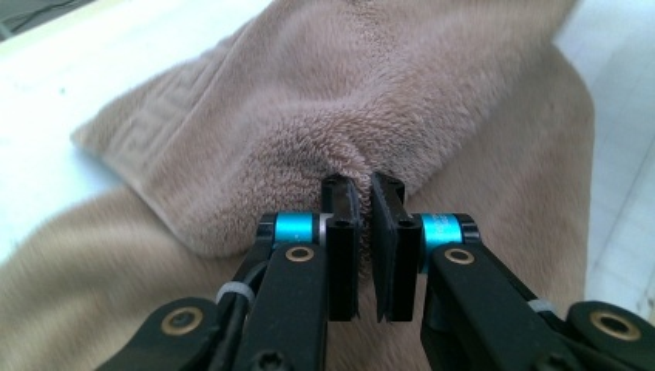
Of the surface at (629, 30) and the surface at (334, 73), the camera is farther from the surface at (629, 30).
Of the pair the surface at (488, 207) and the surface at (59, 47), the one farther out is the surface at (59, 47).
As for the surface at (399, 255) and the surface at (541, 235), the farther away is the surface at (541, 235).
